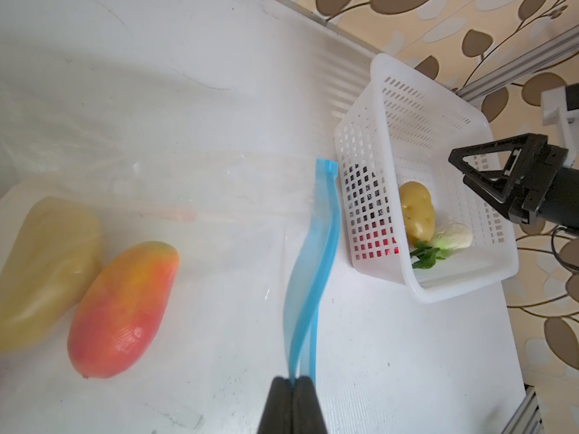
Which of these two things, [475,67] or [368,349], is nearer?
[368,349]

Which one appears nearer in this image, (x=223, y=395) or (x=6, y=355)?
(x=6, y=355)

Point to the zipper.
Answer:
(316,257)

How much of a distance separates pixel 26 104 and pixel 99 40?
0.267 ft

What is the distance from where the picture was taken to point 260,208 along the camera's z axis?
0.317 meters

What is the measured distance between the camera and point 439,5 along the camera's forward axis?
511 mm

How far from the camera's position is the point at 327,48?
0.451 m

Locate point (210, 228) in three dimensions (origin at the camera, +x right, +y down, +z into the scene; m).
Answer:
(-0.075, 0.010, 0.278)

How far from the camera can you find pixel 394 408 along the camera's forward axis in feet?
1.244

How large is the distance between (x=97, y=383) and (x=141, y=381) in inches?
1.12

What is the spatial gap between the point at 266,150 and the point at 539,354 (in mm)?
826

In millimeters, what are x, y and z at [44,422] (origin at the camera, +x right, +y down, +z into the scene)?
(-158, 124, 183)

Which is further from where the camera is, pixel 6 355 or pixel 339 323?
pixel 339 323

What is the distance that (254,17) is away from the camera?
1.221 ft

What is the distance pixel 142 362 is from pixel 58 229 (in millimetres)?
109

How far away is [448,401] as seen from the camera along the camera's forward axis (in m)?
0.458

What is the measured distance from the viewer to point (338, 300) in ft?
1.178

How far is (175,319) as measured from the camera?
9.52 inches
